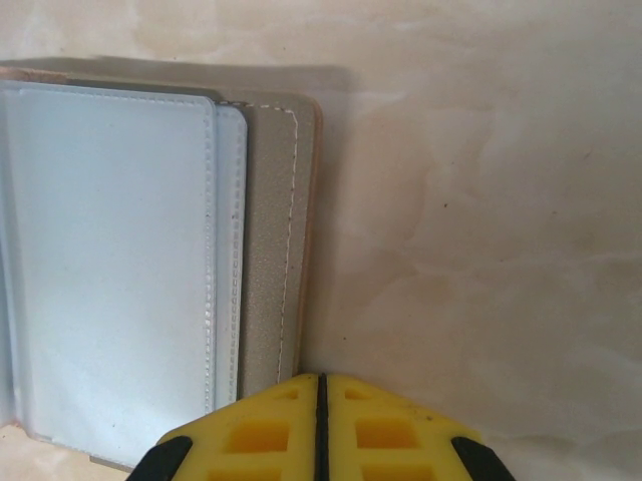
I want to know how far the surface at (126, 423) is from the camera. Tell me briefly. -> Approximately 10.1 cm.
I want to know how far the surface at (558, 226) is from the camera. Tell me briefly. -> Approximately 7.2 cm.
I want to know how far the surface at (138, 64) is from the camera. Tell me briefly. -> Approximately 8.6 cm.
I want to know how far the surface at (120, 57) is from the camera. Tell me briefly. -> Approximately 8.7 cm.
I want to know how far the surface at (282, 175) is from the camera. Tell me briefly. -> Approximately 7.7 cm.
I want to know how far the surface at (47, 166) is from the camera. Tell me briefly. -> Approximately 8.7 cm.
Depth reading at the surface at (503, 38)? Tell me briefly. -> The camera is 6.8 cm from the surface at (503, 38).
